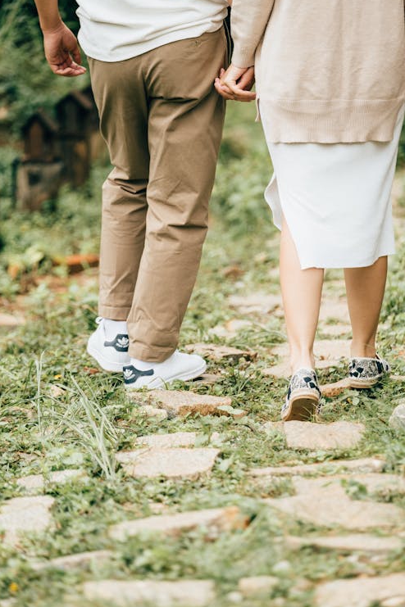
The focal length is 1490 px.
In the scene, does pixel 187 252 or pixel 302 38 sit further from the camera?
pixel 187 252

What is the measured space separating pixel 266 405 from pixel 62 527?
1520mm

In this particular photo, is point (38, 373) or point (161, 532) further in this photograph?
point (38, 373)

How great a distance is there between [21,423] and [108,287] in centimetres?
91

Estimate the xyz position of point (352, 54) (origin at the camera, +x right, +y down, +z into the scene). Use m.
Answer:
(0.40, -0.67, 3.99)

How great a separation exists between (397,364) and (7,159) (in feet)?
25.8

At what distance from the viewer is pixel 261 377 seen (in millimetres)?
5197

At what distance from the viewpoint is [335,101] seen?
4054mm

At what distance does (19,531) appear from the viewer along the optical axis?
3240 millimetres

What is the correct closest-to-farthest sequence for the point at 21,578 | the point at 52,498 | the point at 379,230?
1. the point at 21,578
2. the point at 52,498
3. the point at 379,230

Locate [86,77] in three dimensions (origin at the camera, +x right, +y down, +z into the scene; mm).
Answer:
(-958, -1868, 12324)

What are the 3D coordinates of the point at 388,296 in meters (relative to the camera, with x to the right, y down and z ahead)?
(0.80, -0.03, 6.46)

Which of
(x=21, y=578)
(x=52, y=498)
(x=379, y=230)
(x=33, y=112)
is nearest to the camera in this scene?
(x=21, y=578)

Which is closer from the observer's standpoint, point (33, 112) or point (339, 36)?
point (339, 36)

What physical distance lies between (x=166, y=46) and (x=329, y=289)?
10.2 ft

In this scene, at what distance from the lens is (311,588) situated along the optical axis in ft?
8.72

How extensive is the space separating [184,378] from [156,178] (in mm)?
707

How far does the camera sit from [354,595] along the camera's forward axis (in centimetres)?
260

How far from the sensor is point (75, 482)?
3.58 meters

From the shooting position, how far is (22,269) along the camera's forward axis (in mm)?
8690

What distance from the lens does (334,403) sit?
4.56 meters

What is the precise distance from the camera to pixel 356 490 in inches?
128

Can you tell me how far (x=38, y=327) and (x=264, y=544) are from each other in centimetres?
387
